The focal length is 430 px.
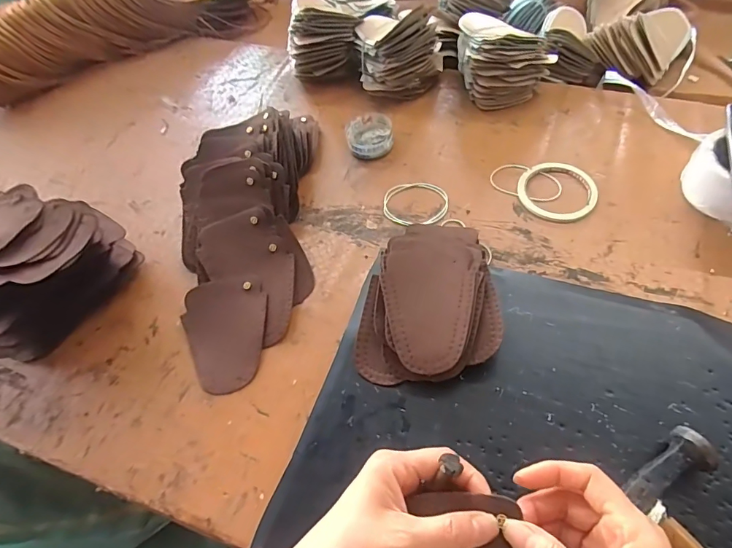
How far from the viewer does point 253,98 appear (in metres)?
0.715

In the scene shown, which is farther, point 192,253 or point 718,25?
point 718,25

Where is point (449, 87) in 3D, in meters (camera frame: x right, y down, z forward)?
(0.132, -0.289, 0.647)

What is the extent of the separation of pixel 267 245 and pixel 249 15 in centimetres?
64.7

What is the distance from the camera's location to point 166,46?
82.9cm

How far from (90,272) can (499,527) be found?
47.0cm

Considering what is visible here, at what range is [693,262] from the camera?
1.396 ft

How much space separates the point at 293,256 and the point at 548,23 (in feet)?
1.811

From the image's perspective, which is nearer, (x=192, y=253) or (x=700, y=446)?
(x=700, y=446)

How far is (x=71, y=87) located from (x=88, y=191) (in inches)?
11.90

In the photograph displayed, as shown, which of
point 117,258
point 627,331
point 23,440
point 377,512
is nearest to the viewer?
point 377,512

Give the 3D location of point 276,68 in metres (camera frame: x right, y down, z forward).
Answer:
(-0.148, -0.349, 0.742)

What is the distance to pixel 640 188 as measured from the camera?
48.9 cm

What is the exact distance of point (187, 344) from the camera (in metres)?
0.473

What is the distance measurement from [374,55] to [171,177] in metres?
0.338

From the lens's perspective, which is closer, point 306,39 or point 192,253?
point 192,253

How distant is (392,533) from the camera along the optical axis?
248 mm

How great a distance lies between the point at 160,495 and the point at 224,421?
0.076m

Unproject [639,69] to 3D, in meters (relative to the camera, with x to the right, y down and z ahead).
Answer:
(0.415, -0.310, 0.601)

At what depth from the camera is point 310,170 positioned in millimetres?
585

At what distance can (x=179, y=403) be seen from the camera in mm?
440

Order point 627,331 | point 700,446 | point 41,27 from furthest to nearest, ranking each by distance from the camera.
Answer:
point 41,27 → point 627,331 → point 700,446

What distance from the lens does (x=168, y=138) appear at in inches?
26.95
